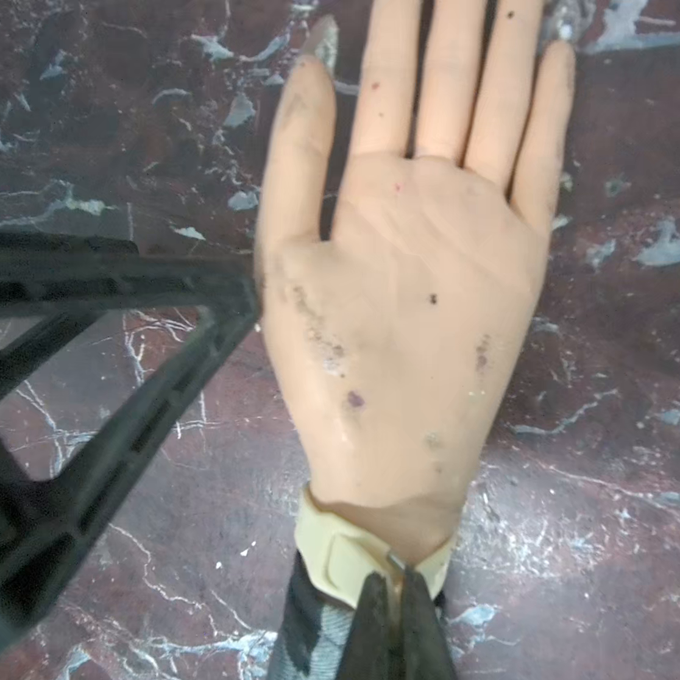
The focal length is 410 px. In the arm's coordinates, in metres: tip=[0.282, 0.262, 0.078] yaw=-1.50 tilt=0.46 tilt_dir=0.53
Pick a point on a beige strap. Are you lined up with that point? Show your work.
Beige strap: pixel (353, 552)
Where the gripper would land: (408, 551)
Offset right in the image ≈ -0.014 m
Offset up in the image ≈ 0.002 m
Image right, in the arm's axes = (cos(yaw), sin(yaw)) = (cos(-1.50), sin(-1.50)) = (0.071, -0.997)
Image up, in the arm's axes = (-sin(yaw), cos(yaw)) = (0.997, 0.071)
Move = offset right * image right + offset up * image up = -0.014 * (0.071, -0.997) + 0.002 * (0.997, 0.071) = (0.001, 0.014) m
Target = tip + move = (0.282, 0.262) + (0.001, 0.014) = (0.283, 0.276) m
Distance to move = sqrt(0.001^2 + 0.014^2) = 0.014 m
Lined up (within 0.02 m)? 0.014 < 0.02, so yes
